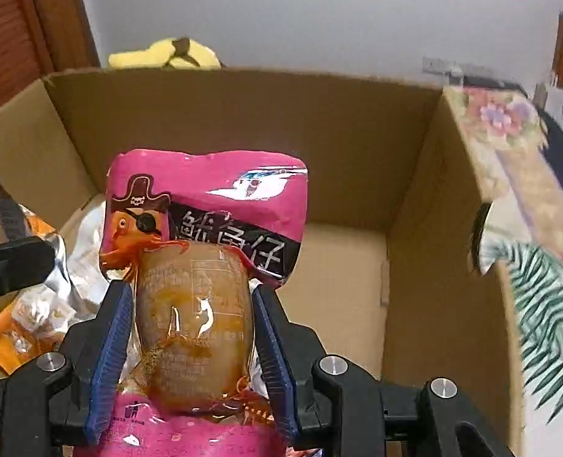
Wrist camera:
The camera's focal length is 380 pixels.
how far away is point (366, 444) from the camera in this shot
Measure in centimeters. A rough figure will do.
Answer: 6 cm
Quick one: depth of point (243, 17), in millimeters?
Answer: 1671 mm
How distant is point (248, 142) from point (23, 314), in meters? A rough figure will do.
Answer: 0.20 m
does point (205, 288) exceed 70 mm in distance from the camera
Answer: Yep
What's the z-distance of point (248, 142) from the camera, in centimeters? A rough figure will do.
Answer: 26 cm
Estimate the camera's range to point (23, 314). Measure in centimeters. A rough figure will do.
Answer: 21 cm
